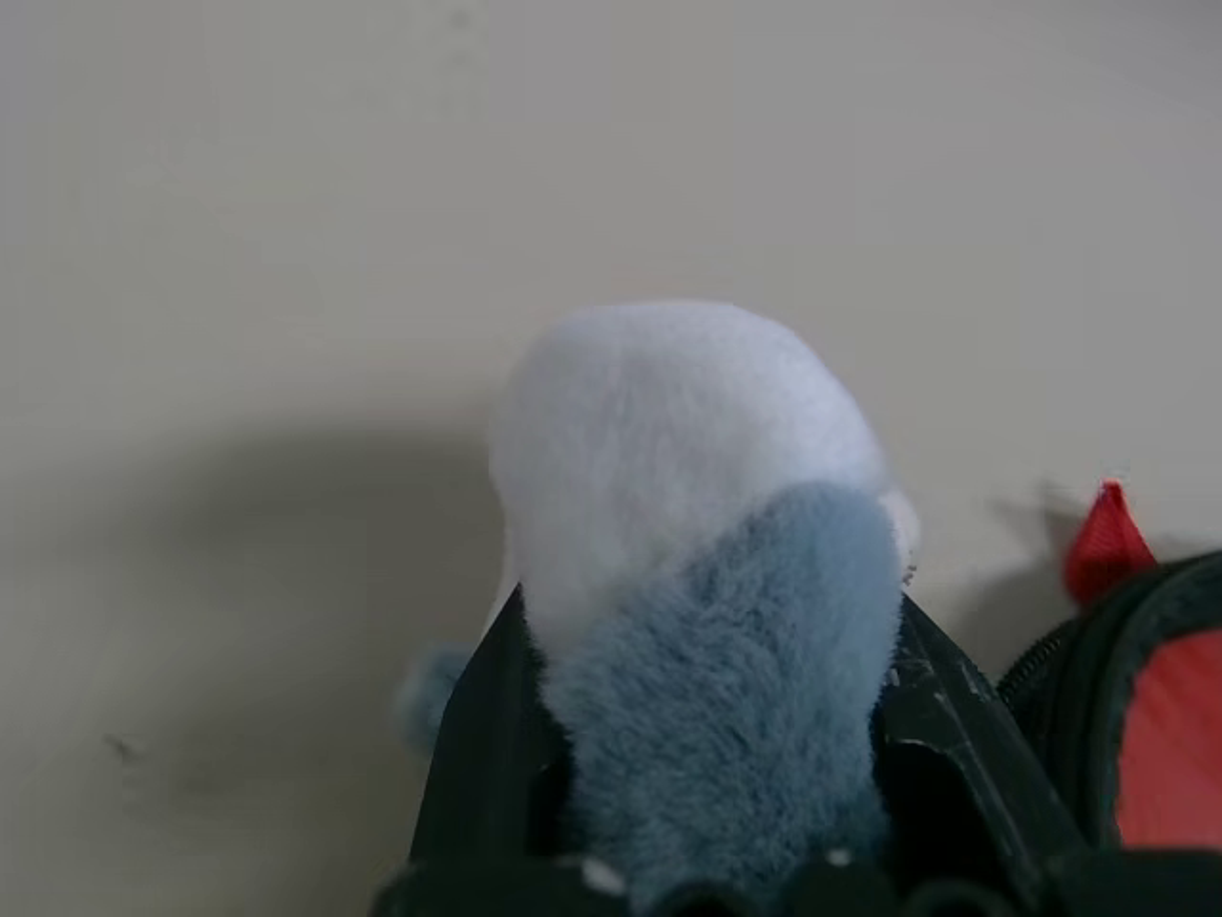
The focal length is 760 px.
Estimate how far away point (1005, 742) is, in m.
0.06
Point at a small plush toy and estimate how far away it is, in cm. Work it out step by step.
Position in the image: (711, 524)
Edges: (527, 623), (899, 587)
Size in pixels = sqrt((899 - 527)^2 + (623 - 587)^2) = 374 px
Real size ≈ 3.4 cm
Distance from the camera = focal length * real size / size in pixels = 760 * 3.4 / 374 = 6.9 cm
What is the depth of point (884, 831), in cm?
6.2
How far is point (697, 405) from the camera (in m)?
0.07
